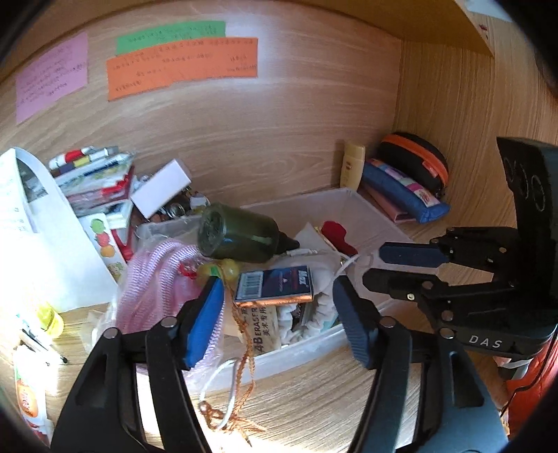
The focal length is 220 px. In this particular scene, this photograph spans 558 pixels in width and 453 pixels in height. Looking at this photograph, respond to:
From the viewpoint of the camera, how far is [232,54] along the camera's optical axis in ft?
0.694

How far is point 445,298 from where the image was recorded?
85mm

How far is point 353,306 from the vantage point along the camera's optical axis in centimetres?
8.4

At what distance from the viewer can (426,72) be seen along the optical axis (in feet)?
0.848

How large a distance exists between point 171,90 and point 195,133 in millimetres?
72

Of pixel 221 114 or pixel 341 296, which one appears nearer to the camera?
pixel 341 296

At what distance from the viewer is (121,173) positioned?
0.160 meters

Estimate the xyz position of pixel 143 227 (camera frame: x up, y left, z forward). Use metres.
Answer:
(-0.002, 0.139, 0.189)

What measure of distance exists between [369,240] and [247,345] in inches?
7.62

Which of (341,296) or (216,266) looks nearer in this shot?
(341,296)

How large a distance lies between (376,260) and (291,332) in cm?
10.1

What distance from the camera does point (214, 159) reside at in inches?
11.52

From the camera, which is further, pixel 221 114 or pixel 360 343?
pixel 221 114

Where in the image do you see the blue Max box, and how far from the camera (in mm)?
(276, 286), 126 mm

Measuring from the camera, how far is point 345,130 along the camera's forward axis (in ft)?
1.178

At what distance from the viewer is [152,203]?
0.696 ft

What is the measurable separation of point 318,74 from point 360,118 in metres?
0.128

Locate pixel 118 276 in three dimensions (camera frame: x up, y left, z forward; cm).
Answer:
(-5.9, 18.7, 19.3)
